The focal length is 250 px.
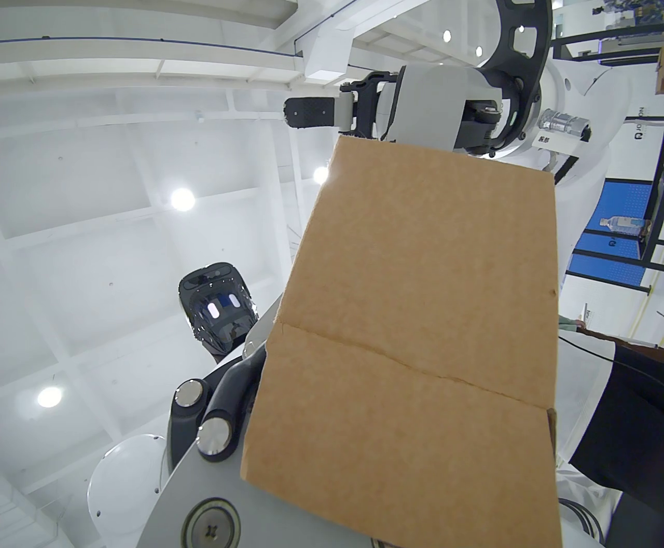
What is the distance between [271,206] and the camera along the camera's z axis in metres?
5.837

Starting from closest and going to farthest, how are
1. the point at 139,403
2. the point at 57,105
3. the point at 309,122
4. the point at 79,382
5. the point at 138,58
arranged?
the point at 309,122 < the point at 138,58 < the point at 57,105 < the point at 79,382 < the point at 139,403

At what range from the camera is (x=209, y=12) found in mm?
4067

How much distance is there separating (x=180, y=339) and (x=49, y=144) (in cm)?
437.8

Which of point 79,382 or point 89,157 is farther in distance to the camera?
point 79,382

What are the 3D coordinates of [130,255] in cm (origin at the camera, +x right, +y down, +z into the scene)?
(-372.0, -25.0, 500.3)

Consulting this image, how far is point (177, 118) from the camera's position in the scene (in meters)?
4.645

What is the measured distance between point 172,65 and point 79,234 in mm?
3425

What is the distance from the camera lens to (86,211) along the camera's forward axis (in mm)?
4467

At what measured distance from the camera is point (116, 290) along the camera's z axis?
501.1 cm

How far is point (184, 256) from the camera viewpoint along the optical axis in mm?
5486

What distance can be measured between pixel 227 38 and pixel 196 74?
102.2 centimetres

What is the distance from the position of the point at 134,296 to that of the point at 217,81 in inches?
180.99

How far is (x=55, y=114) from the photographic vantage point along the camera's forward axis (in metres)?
3.822

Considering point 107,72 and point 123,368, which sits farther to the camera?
point 123,368

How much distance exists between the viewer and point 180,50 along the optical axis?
3.636m

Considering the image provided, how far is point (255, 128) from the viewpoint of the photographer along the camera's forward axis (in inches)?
206.24

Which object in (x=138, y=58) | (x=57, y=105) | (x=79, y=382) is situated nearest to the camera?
(x=138, y=58)

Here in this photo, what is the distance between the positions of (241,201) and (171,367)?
4151mm

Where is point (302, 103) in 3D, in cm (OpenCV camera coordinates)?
(-1.0, -12.2, 18.1)

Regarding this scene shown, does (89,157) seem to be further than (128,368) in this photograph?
No

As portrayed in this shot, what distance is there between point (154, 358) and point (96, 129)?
15.305 ft

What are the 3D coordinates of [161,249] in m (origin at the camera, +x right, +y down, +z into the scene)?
(-3.239, -0.377, 5.243)
